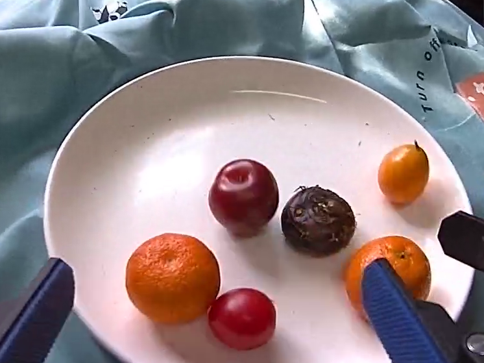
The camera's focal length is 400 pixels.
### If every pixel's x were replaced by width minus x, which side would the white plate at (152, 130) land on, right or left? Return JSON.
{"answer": "right"}

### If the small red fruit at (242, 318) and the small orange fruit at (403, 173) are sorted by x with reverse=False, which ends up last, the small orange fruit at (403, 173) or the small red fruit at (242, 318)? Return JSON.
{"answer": "the small orange fruit"}

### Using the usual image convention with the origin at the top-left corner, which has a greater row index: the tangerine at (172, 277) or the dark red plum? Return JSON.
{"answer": "the tangerine"}

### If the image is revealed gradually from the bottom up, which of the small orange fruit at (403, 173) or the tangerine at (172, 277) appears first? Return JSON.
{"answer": "the tangerine"}

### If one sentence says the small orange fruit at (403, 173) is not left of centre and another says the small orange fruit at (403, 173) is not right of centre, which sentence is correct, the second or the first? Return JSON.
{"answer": "the first"}

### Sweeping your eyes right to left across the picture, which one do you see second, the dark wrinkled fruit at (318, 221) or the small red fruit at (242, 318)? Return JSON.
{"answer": "the small red fruit"}

